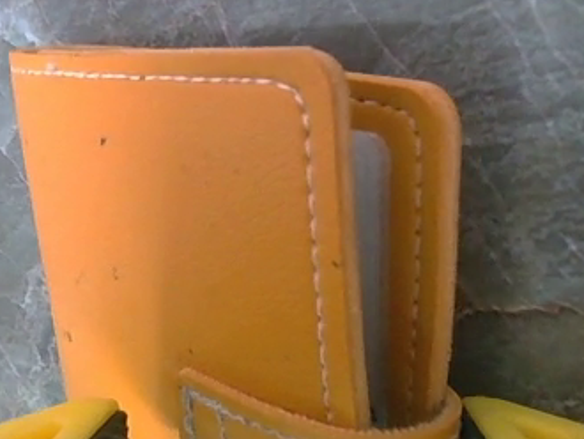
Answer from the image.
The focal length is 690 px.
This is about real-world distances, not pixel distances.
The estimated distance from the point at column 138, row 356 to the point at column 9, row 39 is 7.1 cm.
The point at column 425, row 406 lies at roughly 8.1 cm from the camera.
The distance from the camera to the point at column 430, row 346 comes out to 7.8 cm.
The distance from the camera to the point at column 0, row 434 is 7.9 cm.
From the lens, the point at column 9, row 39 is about 13.2 cm away.
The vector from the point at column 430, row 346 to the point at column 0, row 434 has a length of 4.9 cm.
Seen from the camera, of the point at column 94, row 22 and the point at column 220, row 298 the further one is the point at column 94, row 22.
